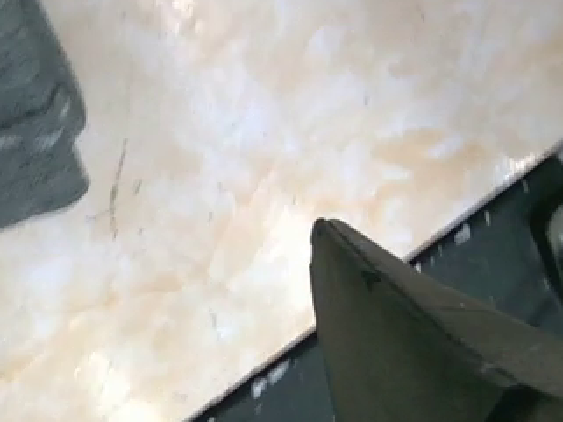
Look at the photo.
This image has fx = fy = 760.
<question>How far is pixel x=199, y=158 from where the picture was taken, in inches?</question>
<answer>Roughly 9.6 in</answer>
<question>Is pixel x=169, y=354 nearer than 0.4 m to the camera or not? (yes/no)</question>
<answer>Yes</answer>
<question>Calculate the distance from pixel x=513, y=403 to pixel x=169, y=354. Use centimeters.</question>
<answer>Roughly 20.3 cm</answer>
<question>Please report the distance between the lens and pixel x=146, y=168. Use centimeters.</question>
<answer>Roughly 23.5 cm</answer>
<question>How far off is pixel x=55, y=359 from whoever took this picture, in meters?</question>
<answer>Roughly 0.246 m</answer>
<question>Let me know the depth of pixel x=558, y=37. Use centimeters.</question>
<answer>Roughly 30.4 cm</answer>
